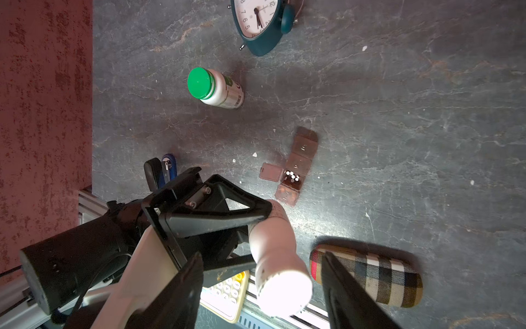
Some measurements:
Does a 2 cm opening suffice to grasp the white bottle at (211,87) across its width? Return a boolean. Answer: False
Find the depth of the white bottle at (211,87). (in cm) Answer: 26.6
